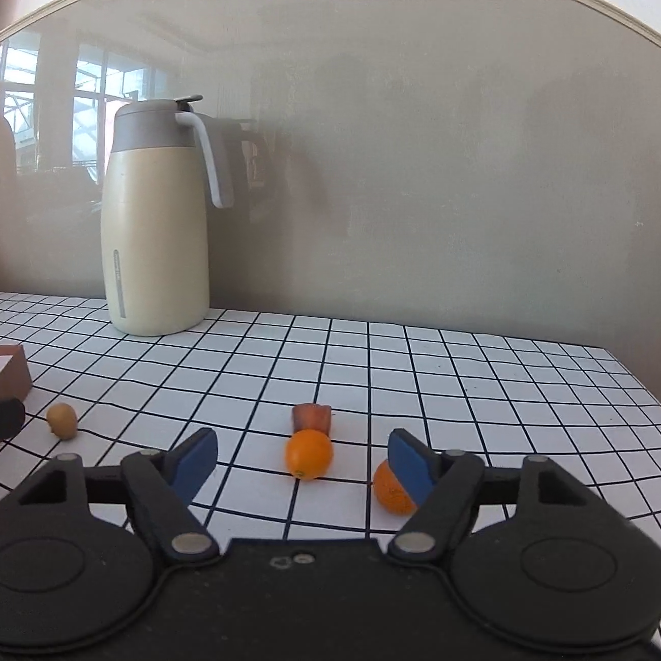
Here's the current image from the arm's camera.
In a selfie-style mirrored version of this photo, is the cream thermos jug on the right side?
Answer: Yes
Does moving the orange near (309, 450) leftward, as the camera sees it, eat into the gap between it and the cream thermos jug?
Answer: Yes
